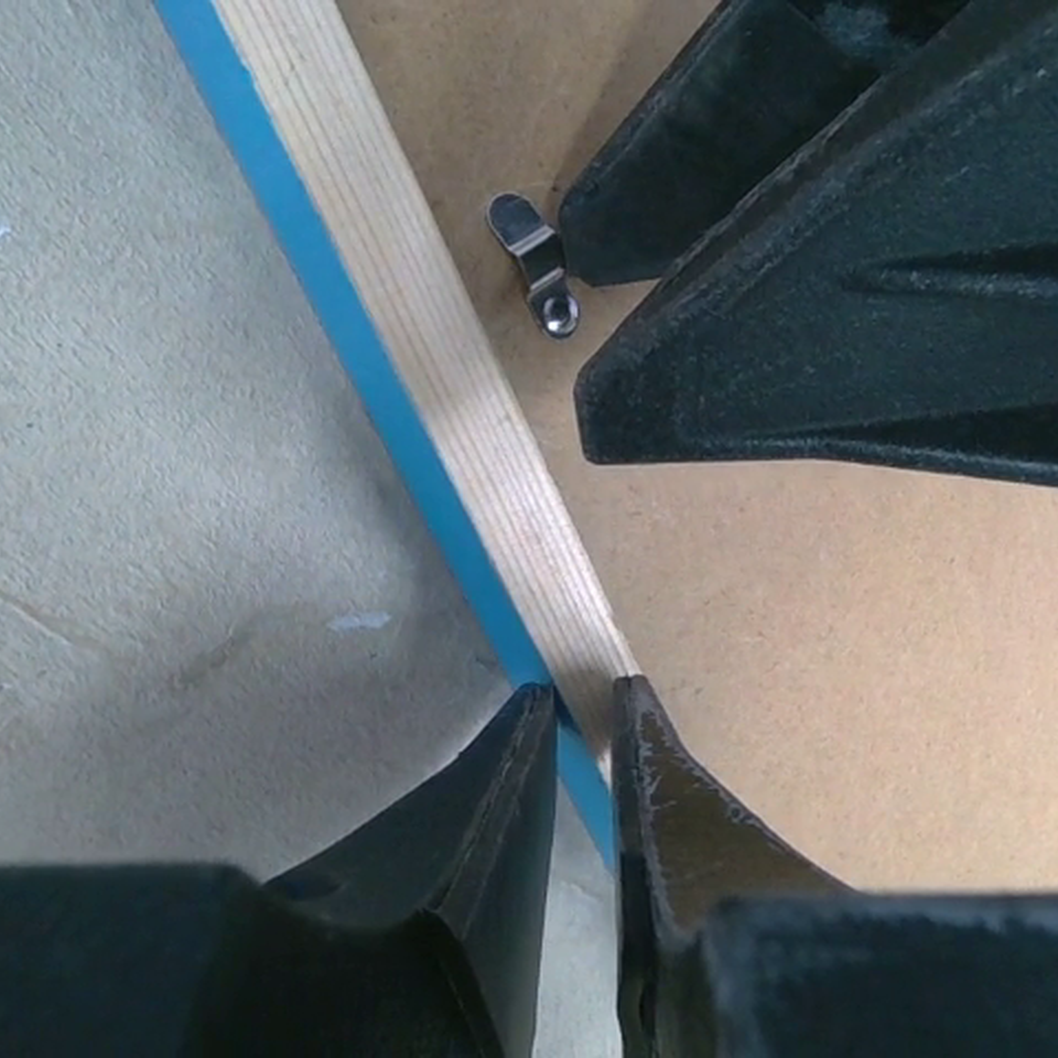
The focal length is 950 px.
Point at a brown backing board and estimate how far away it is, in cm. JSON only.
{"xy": [1021, 688], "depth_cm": 23.5}
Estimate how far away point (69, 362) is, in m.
0.120
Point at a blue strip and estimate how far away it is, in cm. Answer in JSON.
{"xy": [481, 583], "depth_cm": 14.8}
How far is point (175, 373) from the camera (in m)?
0.127
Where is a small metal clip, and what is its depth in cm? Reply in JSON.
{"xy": [527, 236], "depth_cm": 14.4}
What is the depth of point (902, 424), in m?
0.107
